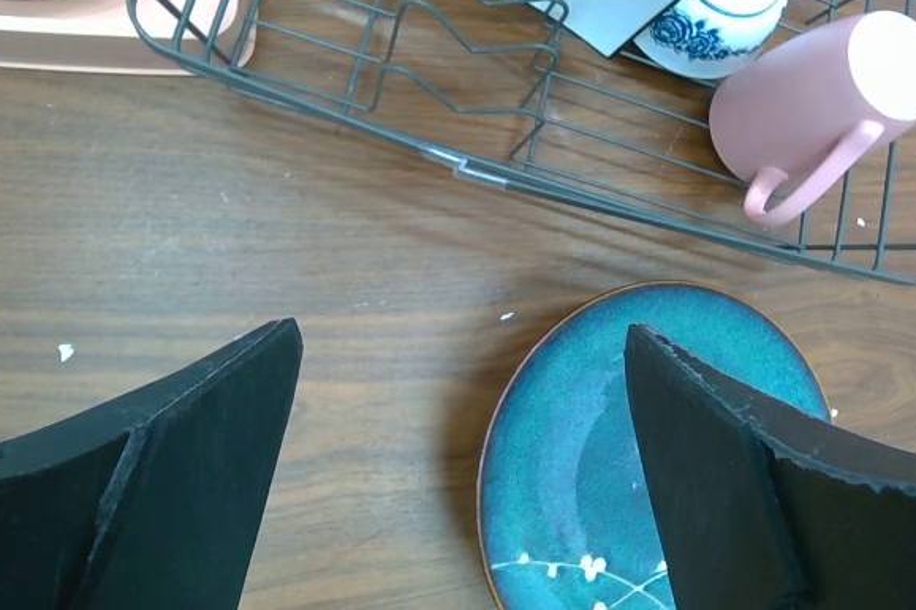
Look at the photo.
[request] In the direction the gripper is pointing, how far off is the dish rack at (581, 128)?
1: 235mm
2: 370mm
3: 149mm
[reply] 1
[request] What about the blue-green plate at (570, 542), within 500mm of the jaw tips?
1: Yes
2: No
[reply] 1
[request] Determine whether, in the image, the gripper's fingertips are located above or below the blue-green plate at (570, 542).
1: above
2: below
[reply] 1
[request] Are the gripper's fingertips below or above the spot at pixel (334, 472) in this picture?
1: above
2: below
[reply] 1
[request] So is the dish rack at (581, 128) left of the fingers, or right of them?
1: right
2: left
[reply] 1
